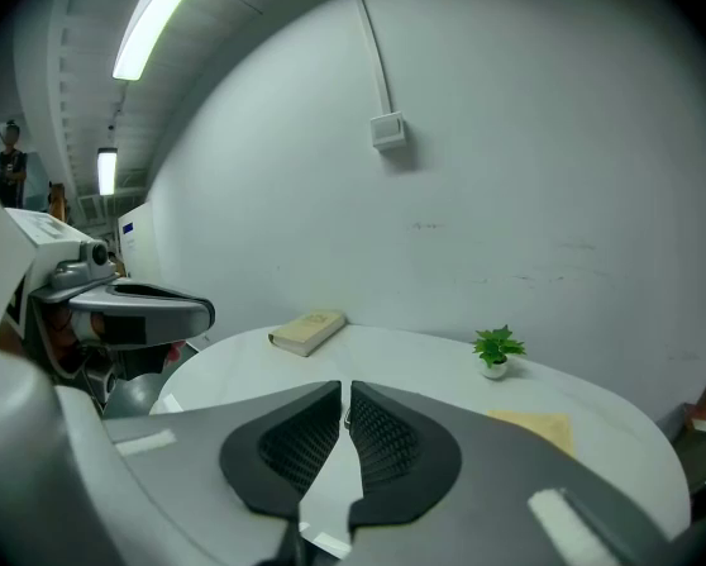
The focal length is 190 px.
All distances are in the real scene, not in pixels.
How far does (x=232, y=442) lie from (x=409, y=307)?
1.841 ft

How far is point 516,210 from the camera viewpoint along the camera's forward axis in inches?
14.74

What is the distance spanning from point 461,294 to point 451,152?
0.38 metres

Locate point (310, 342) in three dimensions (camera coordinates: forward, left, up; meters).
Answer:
(0.507, 0.118, -0.165)

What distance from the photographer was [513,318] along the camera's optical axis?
42.8 centimetres

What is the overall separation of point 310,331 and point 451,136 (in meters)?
0.66

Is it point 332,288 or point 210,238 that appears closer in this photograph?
point 332,288

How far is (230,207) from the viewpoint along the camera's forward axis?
85.0 cm

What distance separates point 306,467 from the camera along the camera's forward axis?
0.06 metres

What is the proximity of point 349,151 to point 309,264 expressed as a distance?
0.40 meters

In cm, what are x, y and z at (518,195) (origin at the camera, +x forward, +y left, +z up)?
(36.3, -40.5, 22.0)

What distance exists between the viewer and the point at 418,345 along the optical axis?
1.634 ft

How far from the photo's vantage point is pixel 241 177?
0.77 metres

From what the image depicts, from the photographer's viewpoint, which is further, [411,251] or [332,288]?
[332,288]

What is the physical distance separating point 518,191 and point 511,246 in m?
0.14

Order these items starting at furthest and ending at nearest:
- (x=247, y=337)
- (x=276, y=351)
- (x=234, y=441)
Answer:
(x=247, y=337) → (x=276, y=351) → (x=234, y=441)

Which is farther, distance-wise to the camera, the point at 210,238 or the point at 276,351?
the point at 210,238

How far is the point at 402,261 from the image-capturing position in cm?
53.9

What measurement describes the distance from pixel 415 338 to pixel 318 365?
0.940ft

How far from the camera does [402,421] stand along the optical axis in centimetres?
6.2

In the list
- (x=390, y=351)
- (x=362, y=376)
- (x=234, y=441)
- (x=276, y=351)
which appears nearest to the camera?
(x=234, y=441)

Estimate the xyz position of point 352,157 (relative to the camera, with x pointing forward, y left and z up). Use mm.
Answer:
(523, 1, 380)

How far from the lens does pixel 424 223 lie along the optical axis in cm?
48.7
